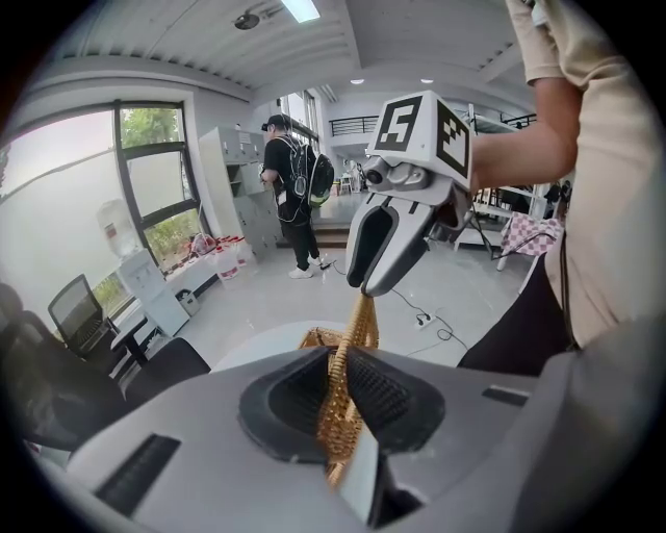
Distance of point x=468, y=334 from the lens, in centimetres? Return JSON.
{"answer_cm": 94.4}
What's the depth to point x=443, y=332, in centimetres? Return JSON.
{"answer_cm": 101.5}
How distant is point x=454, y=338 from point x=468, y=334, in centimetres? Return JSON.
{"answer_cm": 14.4}
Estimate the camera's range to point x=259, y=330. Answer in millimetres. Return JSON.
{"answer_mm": 1229}
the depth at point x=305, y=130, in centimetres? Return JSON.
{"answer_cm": 422.2}
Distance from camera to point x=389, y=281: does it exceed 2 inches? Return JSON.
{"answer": true}
